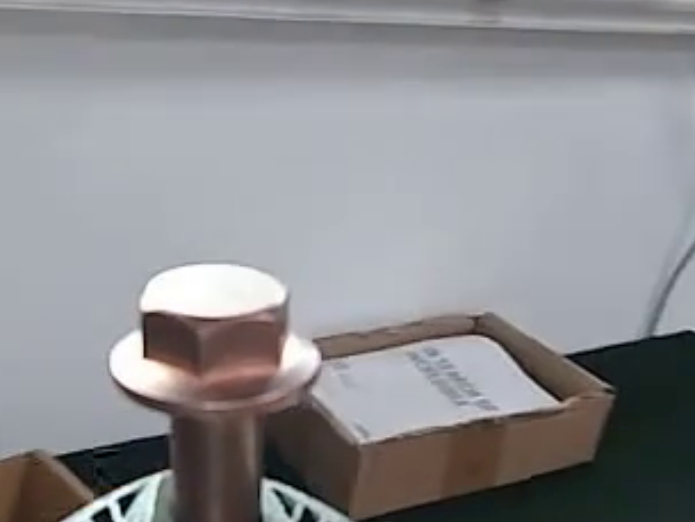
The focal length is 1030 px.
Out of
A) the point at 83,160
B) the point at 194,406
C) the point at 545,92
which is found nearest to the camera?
the point at 194,406

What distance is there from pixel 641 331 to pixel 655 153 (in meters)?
0.154

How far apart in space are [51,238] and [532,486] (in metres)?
0.315

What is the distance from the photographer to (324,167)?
572mm

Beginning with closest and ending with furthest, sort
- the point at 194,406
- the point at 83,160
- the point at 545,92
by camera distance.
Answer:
the point at 194,406 → the point at 83,160 → the point at 545,92

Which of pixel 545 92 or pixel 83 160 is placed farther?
pixel 545 92

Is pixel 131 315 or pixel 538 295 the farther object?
pixel 538 295

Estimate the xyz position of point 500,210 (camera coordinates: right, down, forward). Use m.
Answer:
(0.098, -0.032, 0.674)

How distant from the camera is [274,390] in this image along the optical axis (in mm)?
110

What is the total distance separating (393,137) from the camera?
59.5 cm

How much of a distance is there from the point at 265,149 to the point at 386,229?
10.9 cm

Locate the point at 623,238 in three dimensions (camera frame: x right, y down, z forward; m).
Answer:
(0.199, -0.016, 0.763)

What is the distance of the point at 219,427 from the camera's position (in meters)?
0.111

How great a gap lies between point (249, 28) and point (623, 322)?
42.4 cm

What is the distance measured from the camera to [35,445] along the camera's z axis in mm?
538

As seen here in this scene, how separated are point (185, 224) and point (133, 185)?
0.127ft

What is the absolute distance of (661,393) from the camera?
77.0cm

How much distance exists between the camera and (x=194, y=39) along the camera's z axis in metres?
0.496

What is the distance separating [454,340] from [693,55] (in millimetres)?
257

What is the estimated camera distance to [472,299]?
27.37 inches

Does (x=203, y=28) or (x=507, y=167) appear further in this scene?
(x=507, y=167)

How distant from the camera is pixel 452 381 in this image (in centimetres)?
62.2

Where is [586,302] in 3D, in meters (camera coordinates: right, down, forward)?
(0.175, 0.030, 0.768)
